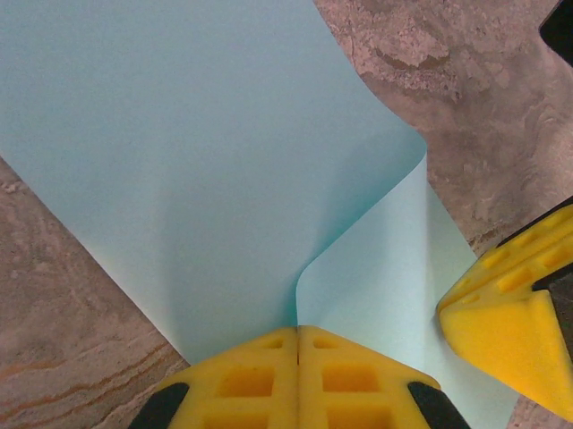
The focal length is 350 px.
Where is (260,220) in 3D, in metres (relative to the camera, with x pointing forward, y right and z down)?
(0.097, -0.008, 0.001)

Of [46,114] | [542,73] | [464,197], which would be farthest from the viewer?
[542,73]

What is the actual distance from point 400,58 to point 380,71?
0.013m

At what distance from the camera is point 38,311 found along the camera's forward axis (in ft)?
0.237

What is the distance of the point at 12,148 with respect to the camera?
0.074 metres

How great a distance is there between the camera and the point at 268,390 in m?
0.072

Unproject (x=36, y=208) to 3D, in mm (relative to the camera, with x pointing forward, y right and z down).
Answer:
(74, -54, -1)

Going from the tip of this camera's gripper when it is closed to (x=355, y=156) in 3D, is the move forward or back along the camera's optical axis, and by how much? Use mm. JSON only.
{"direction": "forward", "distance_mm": 22}

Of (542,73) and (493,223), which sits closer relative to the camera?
(493,223)

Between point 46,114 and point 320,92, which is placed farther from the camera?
point 320,92

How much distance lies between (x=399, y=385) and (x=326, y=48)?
0.331 ft

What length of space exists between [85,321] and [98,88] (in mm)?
54

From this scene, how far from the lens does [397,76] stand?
12.8 centimetres

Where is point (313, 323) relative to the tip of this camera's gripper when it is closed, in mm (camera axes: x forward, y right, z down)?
(7, 5, -4)

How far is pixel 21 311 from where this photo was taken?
0.233ft

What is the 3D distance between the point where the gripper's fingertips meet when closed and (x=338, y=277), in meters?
0.024

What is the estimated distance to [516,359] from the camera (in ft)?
0.312

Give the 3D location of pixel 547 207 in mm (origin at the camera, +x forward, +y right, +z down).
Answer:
(163, 120, -3)

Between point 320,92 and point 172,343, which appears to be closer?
point 172,343

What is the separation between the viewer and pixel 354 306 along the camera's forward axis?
0.350ft

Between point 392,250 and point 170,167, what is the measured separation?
0.073 metres

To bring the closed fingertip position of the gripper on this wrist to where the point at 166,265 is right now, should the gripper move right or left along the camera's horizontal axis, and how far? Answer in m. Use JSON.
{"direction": "left", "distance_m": 0.031}

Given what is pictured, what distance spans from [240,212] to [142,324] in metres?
0.036

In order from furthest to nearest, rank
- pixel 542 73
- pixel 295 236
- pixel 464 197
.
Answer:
pixel 542 73, pixel 464 197, pixel 295 236

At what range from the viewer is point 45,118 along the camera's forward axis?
0.077m

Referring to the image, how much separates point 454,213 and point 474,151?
0.101 feet

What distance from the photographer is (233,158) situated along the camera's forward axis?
0.315ft
